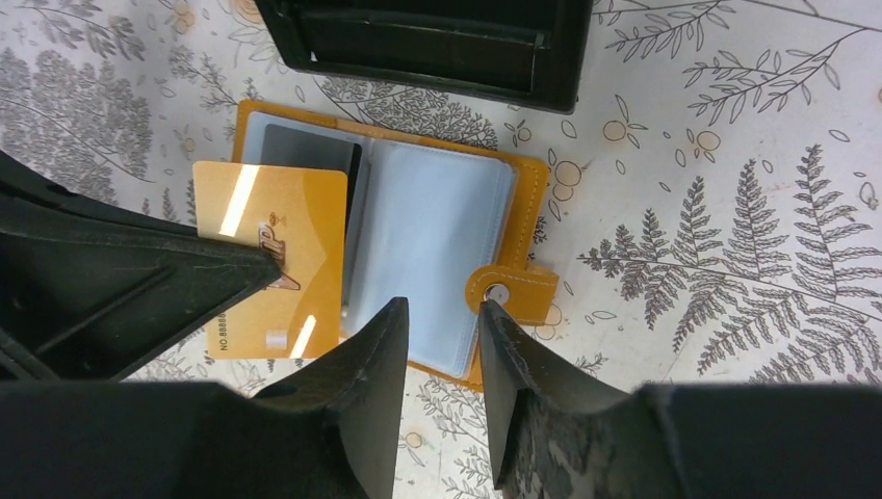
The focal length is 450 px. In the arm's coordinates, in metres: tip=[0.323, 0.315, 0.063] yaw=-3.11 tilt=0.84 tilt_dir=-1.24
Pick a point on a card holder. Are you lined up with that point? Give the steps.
Card holder: at (445, 208)
Going straight down, the gripper lands at: (484, 285)
Error right in the image ≈ -0.013 m
Error up in the image ≈ 0.034 m
Image right, in the arm's axes = (cos(yaw), sin(yaw)) = (cos(-3.11), sin(-3.11)) = (-1.000, -0.032)
Image up, in the arm's axes = (-sin(yaw), cos(yaw)) = (0.032, -1.000)
Move = error right × image right + error up × image up = -0.013 × (-1.000, -0.032) + 0.034 × (0.032, -1.000) = (0.014, -0.034) m
Target = tip + move = (0.323, 0.315) + (0.014, -0.034) = (0.337, 0.281) m
Distance to move = √(0.014² + (-0.034)²) = 0.037 m
Lined up (within 0.02 m)? 0.037 ≥ 0.02, so no
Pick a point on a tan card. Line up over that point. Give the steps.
Tan card: at (267, 207)
Going straight down, the gripper lands at: (484, 285)
Error right in the image ≈ -0.070 m
Error up in the image ≈ 0.035 m
Image right, in the arm's axes = (cos(yaw), sin(yaw)) = (cos(-3.11), sin(-3.11)) = (-1.000, -0.032)
Image up, in the arm's axes = (-sin(yaw), cos(yaw)) = (0.032, -1.000)
Move = error right × image right + error up × image up = -0.070 × (-1.000, -0.032) + 0.035 × (0.032, -1.000) = (0.071, -0.033) m
Target = tip + move = (0.323, 0.315) + (0.071, -0.033) = (0.394, 0.282) m
Distance to move = √(0.071² + (-0.033)²) = 0.078 m
Lined up already (within 0.02 m)? 0.078 ≥ 0.02, so no
